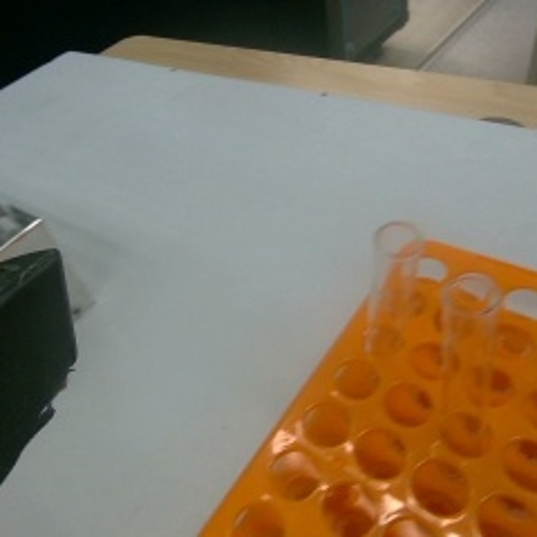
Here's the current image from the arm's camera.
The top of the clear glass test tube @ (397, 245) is 115 millimetres above the table.
